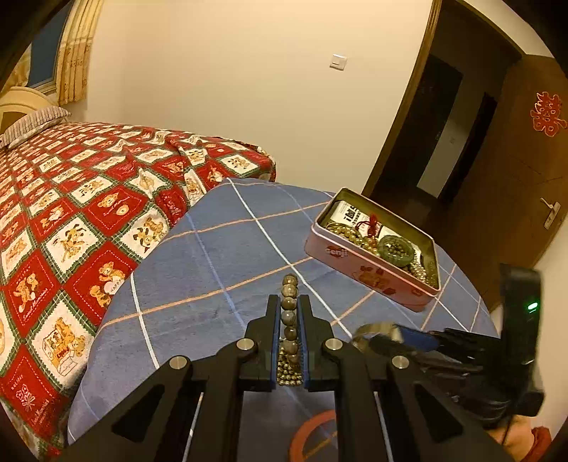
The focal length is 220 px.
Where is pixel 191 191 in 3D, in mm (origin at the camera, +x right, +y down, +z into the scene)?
(-157, -88, 330)

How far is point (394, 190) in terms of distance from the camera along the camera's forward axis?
2625 millimetres

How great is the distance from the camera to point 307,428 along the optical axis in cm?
13.1

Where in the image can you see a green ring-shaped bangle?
[395,251]

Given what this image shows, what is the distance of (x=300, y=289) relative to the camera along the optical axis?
24.5cm

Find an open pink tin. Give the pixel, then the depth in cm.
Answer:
(372, 270), 26.0 cm

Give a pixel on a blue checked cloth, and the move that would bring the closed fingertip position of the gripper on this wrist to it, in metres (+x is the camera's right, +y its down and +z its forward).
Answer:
[213,249], offset (-0.085, -0.029, 0.117)

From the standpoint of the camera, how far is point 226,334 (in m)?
0.180

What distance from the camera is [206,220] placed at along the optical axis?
27.7cm

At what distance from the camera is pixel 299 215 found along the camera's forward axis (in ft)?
1.164

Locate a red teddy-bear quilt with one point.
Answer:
[88,199]

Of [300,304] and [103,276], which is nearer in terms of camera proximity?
[300,304]

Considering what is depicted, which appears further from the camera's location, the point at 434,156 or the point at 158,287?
the point at 434,156

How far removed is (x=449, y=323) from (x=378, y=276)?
6.27 inches

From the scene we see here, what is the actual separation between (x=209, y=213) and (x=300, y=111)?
4.006 ft

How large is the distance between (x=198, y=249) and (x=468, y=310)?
17.52 inches

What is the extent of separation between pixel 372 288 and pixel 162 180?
0.378 m

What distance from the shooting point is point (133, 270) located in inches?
8.25

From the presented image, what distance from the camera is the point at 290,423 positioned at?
133mm

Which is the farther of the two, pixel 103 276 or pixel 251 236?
pixel 251 236

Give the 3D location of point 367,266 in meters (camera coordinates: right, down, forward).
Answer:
(0.102, 0.027, 0.261)
